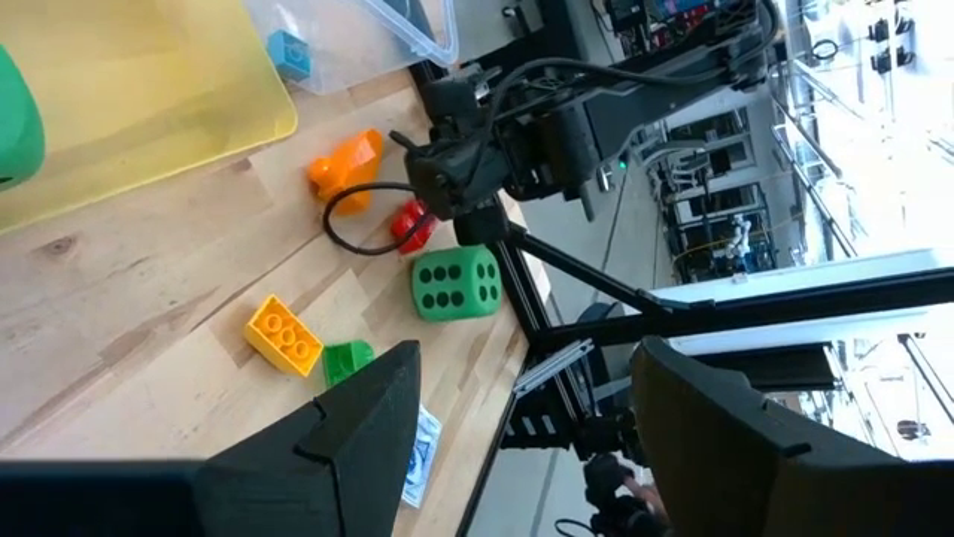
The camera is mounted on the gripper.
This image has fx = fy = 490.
(1) Tap the blue block seen at (289, 57) on its right side, camera view. Does the blue block seen at (289, 57) end up farther or closer, relative to the green block seen at (455, 285)?
Solution: farther
(2) If the gripper were directly over the yellow block seen at (279, 336) but should be over the green block seen at (455, 285), which way should it shift to correct the error, right or left?
Solution: right
(3) Discarding the one that sits lower in the picture, which of the blue block seen at (289, 57) or the yellow block seen at (279, 336) is kept?
Solution: the blue block
